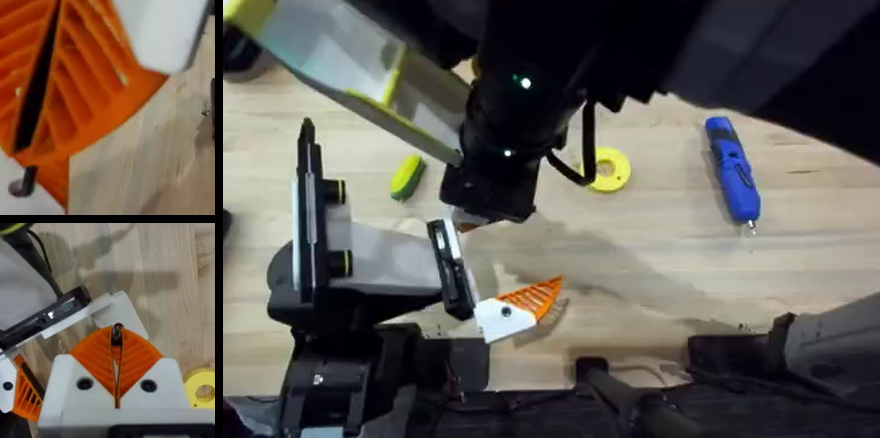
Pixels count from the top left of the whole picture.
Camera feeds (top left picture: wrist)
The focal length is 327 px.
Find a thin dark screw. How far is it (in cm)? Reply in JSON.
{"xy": [21, 185], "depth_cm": 12.9}
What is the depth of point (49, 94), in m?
0.103
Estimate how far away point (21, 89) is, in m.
0.110
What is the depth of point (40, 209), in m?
0.122
